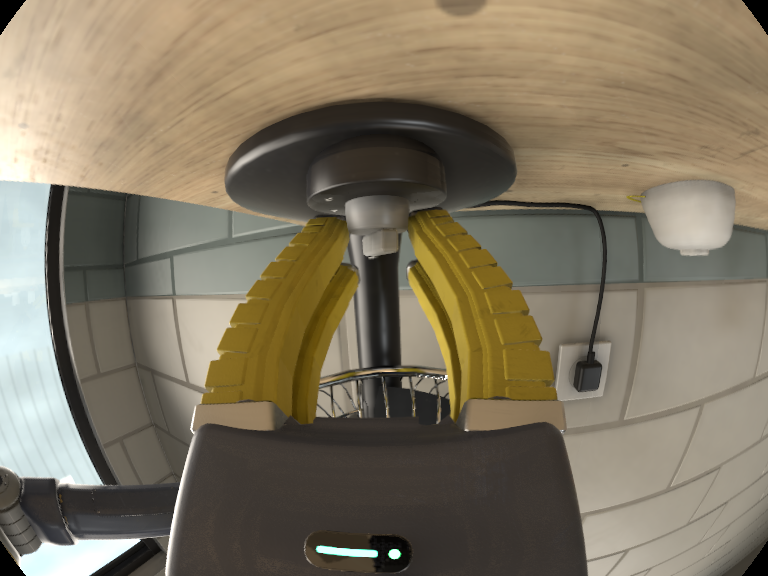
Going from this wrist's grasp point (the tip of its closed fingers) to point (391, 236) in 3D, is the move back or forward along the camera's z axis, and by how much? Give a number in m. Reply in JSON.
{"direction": "back", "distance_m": 0.023}

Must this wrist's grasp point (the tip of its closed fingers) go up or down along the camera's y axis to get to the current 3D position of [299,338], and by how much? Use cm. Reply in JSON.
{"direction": "down", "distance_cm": 3.6}

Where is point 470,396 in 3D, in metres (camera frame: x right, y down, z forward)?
(0.021, 0.026, 0.060)

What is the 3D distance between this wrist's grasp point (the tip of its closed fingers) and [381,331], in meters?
0.065

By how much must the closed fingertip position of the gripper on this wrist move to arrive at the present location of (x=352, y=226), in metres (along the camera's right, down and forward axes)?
(-0.013, -0.010, -0.019)

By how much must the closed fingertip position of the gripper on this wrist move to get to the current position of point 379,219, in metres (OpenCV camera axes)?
(0.000, -0.011, -0.025)

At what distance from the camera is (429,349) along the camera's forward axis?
0.370 metres

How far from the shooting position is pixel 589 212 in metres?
0.294

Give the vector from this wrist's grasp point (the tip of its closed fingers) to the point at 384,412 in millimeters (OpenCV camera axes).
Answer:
(2, 109, 40)

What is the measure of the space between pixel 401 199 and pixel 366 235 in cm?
3.1

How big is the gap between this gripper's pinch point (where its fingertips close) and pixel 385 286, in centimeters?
4.6

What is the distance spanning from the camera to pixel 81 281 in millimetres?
457

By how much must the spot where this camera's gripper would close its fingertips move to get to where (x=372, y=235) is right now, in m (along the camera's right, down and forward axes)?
(-0.004, -0.006, -0.015)

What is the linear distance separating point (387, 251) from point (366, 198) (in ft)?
0.085

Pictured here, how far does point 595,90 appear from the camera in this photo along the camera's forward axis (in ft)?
0.222

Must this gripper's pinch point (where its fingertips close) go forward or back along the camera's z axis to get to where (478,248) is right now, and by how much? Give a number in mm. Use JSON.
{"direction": "back", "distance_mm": 42}

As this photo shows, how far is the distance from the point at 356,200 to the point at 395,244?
2.7cm

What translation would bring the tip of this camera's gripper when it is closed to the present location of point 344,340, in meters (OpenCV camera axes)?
(-0.057, 0.097, 0.259)

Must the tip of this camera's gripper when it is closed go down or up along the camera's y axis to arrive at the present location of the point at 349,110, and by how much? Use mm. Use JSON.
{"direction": "up", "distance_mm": 51}

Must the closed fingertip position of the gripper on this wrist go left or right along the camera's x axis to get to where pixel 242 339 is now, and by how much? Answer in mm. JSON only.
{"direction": "left", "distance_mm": 42}
